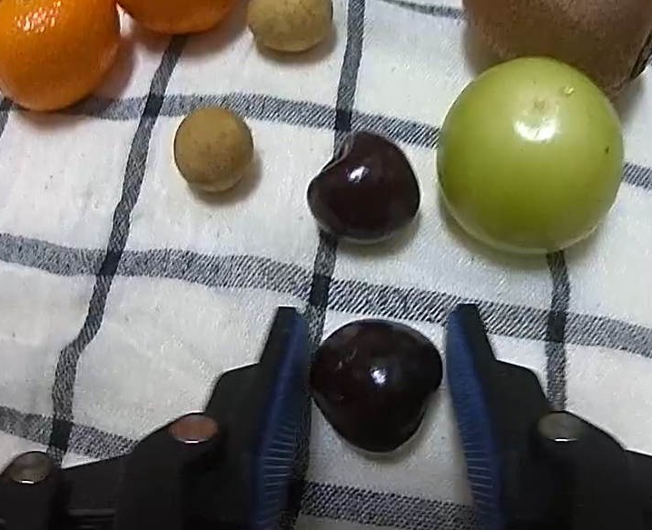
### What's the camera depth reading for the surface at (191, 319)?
140 millimetres

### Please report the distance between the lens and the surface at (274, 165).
156 millimetres

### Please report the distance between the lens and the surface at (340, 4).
177 millimetres

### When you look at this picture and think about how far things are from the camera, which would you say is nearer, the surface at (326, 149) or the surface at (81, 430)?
the surface at (81, 430)

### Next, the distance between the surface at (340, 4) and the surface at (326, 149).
59 millimetres

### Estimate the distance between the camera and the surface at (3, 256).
147 millimetres

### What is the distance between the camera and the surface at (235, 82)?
167 millimetres

